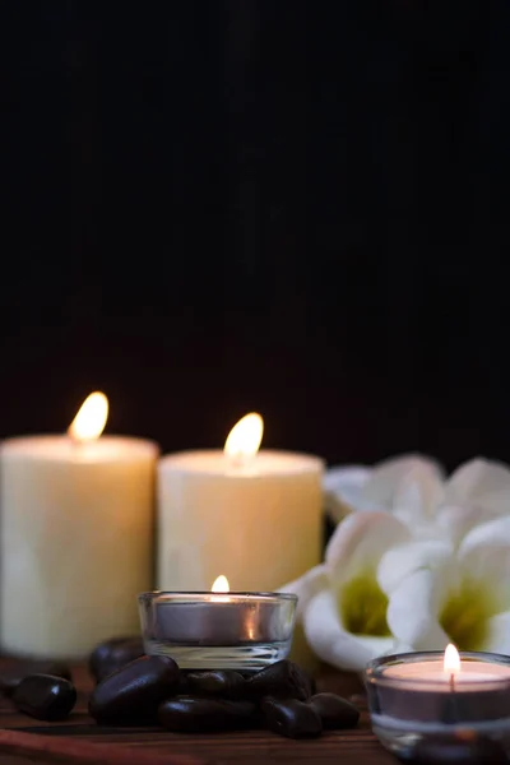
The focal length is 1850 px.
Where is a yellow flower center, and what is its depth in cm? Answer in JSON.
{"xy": [468, 615], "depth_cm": 65.7}
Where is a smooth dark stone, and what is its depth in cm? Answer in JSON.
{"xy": [204, 714], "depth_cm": 57.6}
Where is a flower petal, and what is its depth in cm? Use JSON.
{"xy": [338, 638], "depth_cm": 64.2}
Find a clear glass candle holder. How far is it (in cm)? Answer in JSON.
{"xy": [218, 627], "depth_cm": 60.7}
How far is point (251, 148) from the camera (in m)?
0.876
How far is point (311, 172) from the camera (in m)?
0.877
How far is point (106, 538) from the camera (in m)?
0.723
